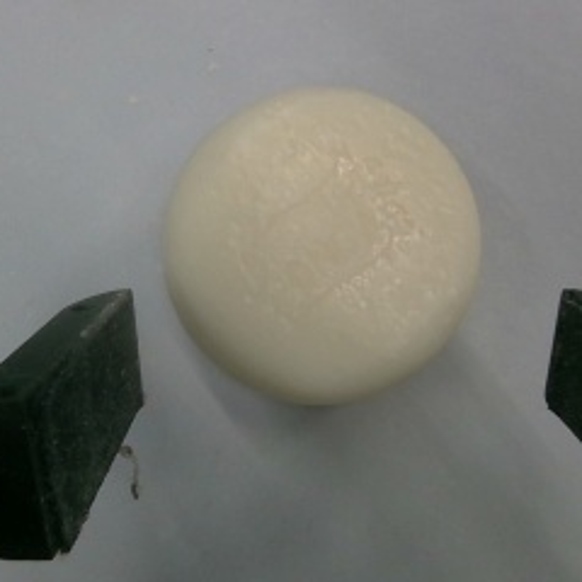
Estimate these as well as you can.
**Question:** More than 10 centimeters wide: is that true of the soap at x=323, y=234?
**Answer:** no

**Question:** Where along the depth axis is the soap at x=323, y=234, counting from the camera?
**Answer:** around 99 millimeters

